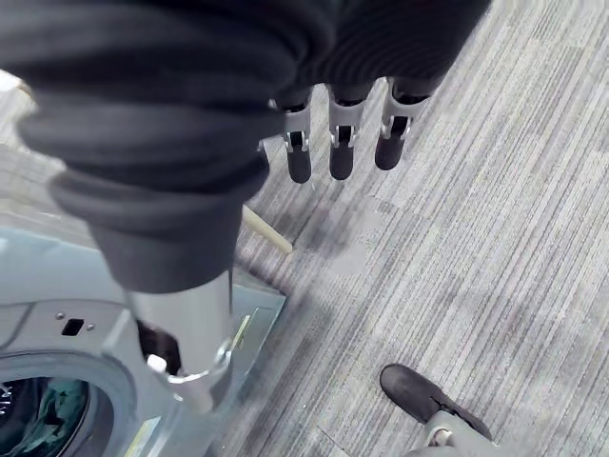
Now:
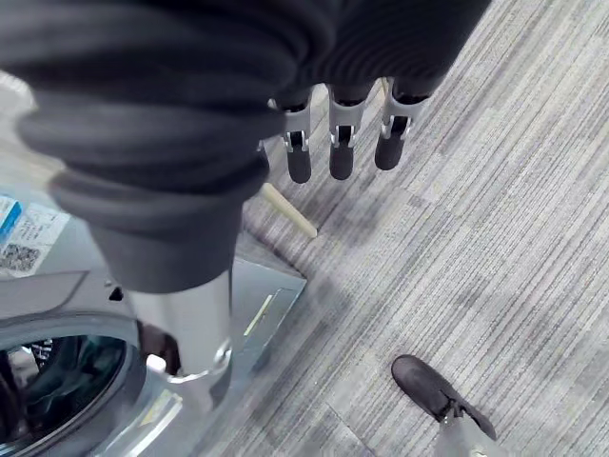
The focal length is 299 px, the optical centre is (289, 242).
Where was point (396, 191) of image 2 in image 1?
[365, 199]
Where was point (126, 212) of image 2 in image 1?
on the gripper
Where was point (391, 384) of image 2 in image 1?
[381, 396]
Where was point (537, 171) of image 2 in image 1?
[494, 169]
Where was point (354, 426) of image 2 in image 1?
[348, 447]
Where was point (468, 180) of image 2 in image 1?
[431, 182]
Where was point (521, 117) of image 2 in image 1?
[473, 120]
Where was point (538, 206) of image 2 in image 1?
[499, 201]
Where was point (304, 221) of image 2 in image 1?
[279, 236]
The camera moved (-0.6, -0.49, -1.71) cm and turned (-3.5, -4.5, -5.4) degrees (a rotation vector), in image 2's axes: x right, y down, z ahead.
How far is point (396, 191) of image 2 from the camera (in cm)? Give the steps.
Match in image 1: (365, 199)
Lens distortion: small
Without the rotation = (365, 199) rotated by (3.5, 4.5, 5.4) degrees = (396, 188)
Shift in y = 188 - 191 = -3 px, too small to triangulate
Depth ≈ 64.3 cm
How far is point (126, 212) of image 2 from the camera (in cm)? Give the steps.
Match in image 1: it moves with the camera, so can't triangulate
Depth ≈ 5.5 cm
